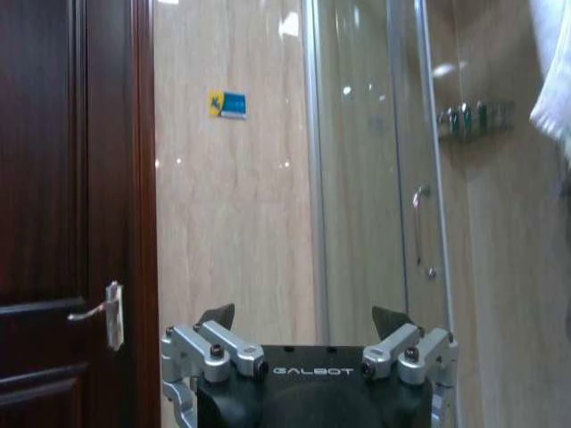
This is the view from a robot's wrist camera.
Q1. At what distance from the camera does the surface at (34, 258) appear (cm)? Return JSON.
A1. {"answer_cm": 78.2}

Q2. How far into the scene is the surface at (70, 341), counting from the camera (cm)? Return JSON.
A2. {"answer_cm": 80.1}

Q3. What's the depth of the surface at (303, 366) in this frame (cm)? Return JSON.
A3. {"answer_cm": 13.2}

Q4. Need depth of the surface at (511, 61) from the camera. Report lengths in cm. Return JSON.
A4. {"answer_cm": 122.1}

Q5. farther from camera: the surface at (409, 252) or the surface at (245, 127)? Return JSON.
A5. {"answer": "surface at (245, 127)"}

